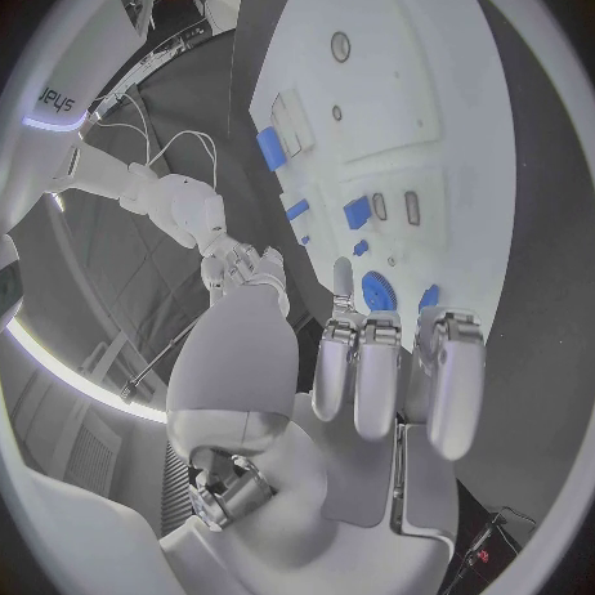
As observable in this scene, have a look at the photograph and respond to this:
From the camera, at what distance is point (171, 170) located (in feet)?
2.60

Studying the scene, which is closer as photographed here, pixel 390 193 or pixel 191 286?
pixel 390 193

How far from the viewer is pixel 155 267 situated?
94.2 cm

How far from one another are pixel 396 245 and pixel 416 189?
0.220 feet

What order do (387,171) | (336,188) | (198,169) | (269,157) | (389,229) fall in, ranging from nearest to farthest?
(387,171) → (389,229) → (336,188) → (269,157) → (198,169)

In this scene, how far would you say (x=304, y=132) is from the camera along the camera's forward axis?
18.1 cm

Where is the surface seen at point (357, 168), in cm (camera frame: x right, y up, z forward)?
(6.1, 10.7, 15.6)

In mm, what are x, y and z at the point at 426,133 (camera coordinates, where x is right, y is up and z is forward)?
(82, 84, 74)

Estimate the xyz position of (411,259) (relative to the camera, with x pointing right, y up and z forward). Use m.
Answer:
(0.116, 0.031, 0.155)

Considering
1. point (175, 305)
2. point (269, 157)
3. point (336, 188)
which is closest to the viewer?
point (336, 188)

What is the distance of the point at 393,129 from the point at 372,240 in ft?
0.38

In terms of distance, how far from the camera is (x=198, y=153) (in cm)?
78.5

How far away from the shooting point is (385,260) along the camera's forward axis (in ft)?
0.64

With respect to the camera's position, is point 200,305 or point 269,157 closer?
point 269,157

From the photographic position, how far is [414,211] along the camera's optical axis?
11.6cm

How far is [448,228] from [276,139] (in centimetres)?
27.0

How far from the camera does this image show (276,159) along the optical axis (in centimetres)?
26.2

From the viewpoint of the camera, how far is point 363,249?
0.21 meters

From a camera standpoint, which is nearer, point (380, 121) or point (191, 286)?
point (380, 121)

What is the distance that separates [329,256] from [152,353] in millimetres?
1394

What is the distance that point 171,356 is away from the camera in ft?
3.67

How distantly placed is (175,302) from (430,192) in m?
1.34

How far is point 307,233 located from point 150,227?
113.3 centimetres
